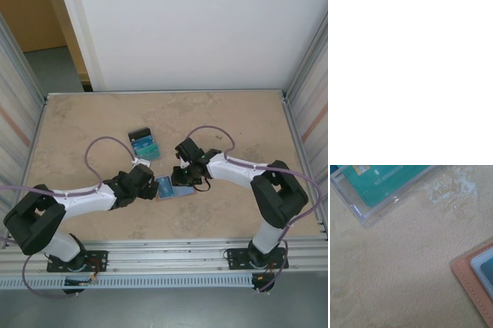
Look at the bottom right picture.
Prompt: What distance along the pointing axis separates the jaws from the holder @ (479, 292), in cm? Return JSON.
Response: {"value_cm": 3.6}

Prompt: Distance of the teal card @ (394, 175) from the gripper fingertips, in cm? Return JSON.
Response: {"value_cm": 11.1}

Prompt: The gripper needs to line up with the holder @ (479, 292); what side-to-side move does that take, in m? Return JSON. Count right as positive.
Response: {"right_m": 0.050}

